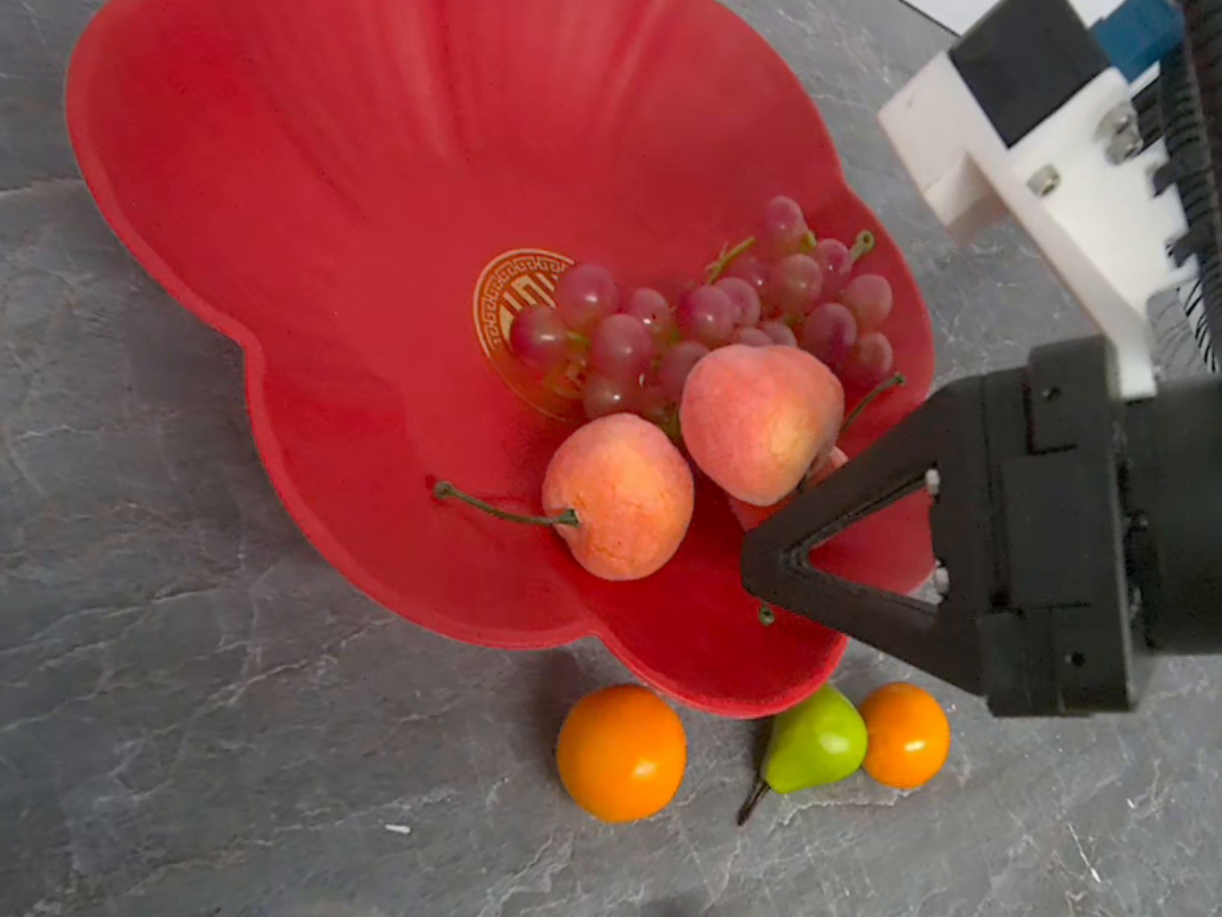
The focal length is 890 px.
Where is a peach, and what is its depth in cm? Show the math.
Location: (762, 405)
Edge pixels: (706, 474), (807, 353)
Span in the image = √((807 - 706)² + (474 - 353)²) = 158 px
True span ≈ 4.2 cm
Depth = focal length × true span / span in the image = 890 × 4.2 / 158 = 23.7 cm
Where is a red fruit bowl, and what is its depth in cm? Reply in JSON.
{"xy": [417, 96], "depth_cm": 27.1}
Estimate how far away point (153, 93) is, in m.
0.184
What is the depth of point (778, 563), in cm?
23.6
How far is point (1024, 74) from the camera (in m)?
0.193
